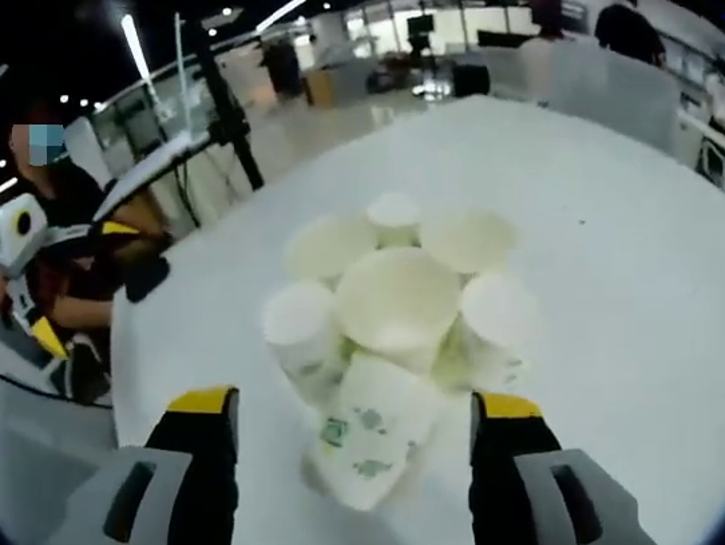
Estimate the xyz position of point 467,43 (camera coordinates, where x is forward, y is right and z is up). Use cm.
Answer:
(344.2, 186.5, 391.2)

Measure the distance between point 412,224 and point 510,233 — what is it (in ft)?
0.237

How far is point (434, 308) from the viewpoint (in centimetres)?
15.2

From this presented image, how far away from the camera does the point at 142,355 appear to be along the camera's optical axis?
0.888 ft

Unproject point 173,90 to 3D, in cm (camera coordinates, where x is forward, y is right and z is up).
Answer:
(360.2, -351.5, 342.2)

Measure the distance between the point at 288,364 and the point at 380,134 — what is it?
58.9cm

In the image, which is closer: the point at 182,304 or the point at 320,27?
the point at 182,304

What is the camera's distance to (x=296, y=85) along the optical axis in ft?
14.081

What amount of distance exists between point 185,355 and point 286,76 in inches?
215.36

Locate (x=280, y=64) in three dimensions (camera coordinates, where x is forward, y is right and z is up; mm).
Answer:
(3983, -1454, 3773)

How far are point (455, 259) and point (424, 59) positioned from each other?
5.182m

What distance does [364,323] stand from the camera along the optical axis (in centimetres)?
15.7

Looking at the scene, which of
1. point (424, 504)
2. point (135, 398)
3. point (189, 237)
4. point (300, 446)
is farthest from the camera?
point (189, 237)

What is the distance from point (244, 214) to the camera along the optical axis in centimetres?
46.1

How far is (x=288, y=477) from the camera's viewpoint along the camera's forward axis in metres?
0.163

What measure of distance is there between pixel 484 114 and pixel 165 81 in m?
5.787

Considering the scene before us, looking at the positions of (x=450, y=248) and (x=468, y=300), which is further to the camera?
(x=450, y=248)

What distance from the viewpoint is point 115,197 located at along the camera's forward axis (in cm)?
35.7

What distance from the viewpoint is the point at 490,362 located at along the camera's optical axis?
140 millimetres

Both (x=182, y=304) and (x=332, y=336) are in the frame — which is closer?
(x=332, y=336)

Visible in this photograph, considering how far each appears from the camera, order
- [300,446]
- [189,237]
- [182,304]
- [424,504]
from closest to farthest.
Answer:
[424,504]
[300,446]
[182,304]
[189,237]

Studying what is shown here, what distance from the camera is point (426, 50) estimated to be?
137.41 inches

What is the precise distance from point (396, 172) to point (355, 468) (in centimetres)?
43.1
